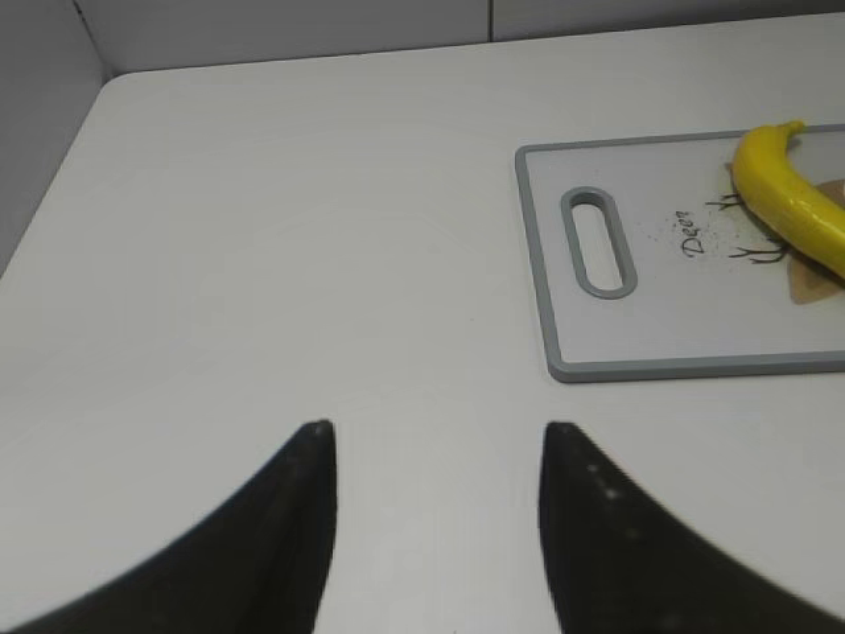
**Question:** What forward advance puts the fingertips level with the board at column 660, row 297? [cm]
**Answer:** 29.5

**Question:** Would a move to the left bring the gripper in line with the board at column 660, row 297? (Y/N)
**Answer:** N

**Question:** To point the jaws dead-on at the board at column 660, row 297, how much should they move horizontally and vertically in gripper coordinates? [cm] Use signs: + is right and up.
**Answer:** [14.8, -7.5]

